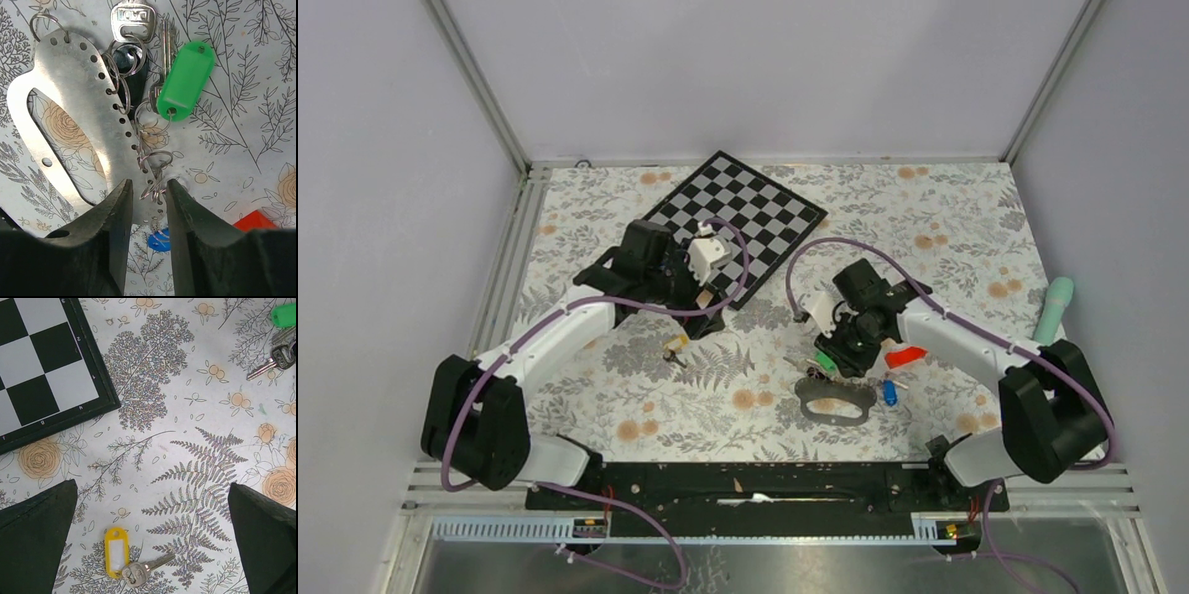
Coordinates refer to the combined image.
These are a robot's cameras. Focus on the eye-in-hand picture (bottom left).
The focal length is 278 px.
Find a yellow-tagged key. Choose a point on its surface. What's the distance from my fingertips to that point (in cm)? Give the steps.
Where the fingertips would meet: pixel (150, 490), depth ≈ 14.9 cm
Yellow-tagged key: pixel (116, 551), depth ≈ 26.0 cm
Ahead = object depth - fingertip depth = 26.0 - 14.9 = 11.1 cm
Right of the fingertips ≈ -3.4 cm
Down from the fingertips ≈ 7.2 cm
Straight-line distance = √(ahead² + right² + down²) = √(11.1² + (-3.4)² + 7.2²) = 13.7 cm
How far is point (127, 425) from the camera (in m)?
0.265
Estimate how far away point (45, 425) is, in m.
0.240
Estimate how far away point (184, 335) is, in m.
0.268
